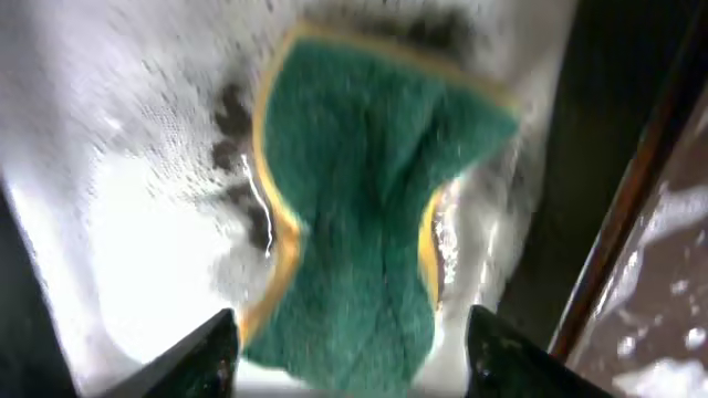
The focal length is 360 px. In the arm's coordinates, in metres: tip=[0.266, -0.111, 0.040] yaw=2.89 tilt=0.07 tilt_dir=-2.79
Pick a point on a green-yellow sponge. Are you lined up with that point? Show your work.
Green-yellow sponge: pixel (365, 210)
Going straight down, the gripper lands at: (349, 282)
Error right in the picture ≈ 0.005 m
Error up in the picture ≈ 0.023 m
Picture right, in the arm's axes = (cos(yaw), sin(yaw)) = (cos(2.89), sin(2.89)) = (-0.969, 0.249)
Picture up, in the arm's axes = (-sin(yaw), cos(yaw)) = (-0.249, -0.969)
Move = error right * picture right + error up * picture up = 0.005 * (-0.969, 0.249) + 0.023 * (-0.249, -0.969) = (-0.011, -0.021) m
Goal = tip + move = (0.266, -0.111) + (-0.011, -0.021) = (0.255, -0.132) m
Distance to move = sqrt((-0.011)^2 + (-0.021)^2) = 0.024 m
Lined up (within 0.02 m)? 0.024 >= 0.02, so no
